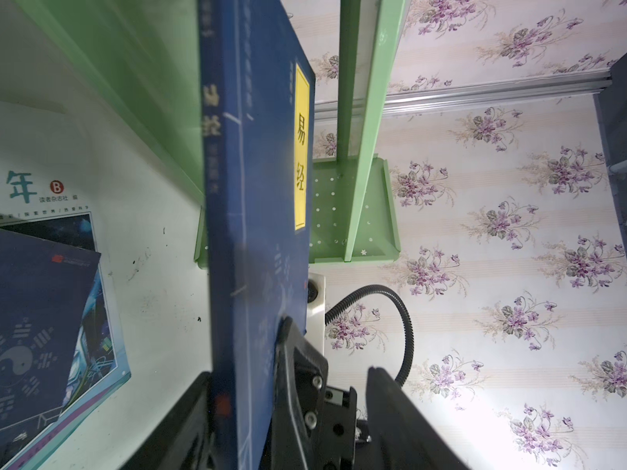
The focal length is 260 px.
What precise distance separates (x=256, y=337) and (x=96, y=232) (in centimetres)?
25.0

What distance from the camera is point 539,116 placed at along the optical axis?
71.9 cm

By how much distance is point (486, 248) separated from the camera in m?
0.686

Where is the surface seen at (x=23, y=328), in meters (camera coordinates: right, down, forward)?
(-0.210, 0.064, 0.175)

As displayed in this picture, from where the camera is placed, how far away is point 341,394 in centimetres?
18.1

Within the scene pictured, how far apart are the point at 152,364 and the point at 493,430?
723mm

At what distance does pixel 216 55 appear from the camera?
0.200ft

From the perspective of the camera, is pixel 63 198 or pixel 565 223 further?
pixel 565 223

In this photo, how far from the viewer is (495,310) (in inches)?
26.20

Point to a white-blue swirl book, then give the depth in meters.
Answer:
[25,163], 0.189 meters

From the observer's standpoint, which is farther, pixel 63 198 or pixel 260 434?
pixel 63 198

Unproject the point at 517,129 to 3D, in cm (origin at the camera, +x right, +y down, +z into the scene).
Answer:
(52.1, -25.5, 71.8)

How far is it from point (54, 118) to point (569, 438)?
1008 millimetres

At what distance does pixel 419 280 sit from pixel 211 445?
66.6 cm

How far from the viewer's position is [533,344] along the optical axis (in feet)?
2.137

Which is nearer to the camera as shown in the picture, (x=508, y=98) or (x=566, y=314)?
(x=566, y=314)

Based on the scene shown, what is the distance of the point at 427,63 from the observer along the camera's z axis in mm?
624

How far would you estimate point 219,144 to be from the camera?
0.216 ft
